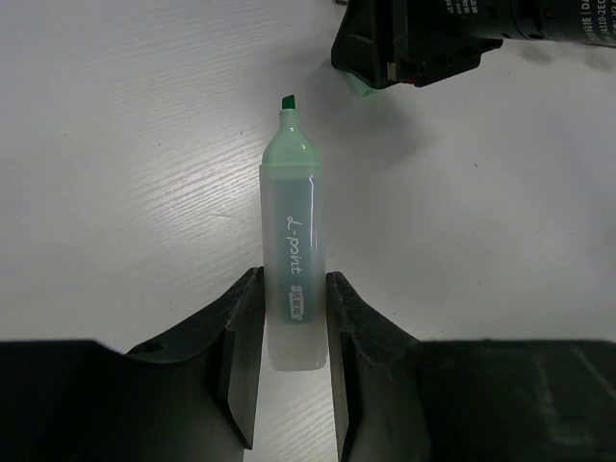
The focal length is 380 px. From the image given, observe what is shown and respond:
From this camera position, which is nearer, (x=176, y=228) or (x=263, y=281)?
(x=263, y=281)

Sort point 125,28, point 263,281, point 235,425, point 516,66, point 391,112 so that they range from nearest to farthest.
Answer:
point 235,425 < point 263,281 < point 125,28 < point 391,112 < point 516,66

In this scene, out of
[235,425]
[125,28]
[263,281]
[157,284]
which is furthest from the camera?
[125,28]

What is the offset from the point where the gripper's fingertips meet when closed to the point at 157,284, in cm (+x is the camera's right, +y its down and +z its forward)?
(-7.7, 1.0, 5.4)

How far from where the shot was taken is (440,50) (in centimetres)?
19.2

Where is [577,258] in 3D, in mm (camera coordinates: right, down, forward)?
(216, 18, 301)

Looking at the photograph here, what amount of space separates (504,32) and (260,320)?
160 mm

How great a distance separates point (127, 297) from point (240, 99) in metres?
0.14

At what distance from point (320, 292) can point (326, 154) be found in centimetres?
13.5

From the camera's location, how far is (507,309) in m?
0.27

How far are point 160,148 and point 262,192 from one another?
110 millimetres

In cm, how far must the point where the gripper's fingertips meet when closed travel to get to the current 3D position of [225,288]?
7.9

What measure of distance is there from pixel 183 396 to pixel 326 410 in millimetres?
180

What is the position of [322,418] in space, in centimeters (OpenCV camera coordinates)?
(0.7, 10.4, 21.4)

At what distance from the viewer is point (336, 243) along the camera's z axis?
24.1 cm

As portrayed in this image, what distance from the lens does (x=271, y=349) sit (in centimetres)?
14.6

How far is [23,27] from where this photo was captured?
21.4 cm

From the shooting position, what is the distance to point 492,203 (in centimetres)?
28.8

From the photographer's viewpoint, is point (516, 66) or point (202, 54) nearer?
point (202, 54)

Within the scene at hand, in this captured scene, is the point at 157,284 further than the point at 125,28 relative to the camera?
No

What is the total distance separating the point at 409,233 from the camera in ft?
0.85

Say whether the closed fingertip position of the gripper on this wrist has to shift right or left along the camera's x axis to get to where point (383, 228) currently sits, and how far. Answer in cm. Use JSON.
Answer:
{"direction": "right", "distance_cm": 5.5}

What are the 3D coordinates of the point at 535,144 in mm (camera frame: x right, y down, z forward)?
(191, -78, 317)

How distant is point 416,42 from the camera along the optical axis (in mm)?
184

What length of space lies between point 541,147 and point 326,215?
0.21 m

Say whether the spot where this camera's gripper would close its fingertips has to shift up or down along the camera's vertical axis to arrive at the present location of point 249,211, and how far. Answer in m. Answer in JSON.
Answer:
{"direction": "up", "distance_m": 0.032}

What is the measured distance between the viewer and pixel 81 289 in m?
0.19
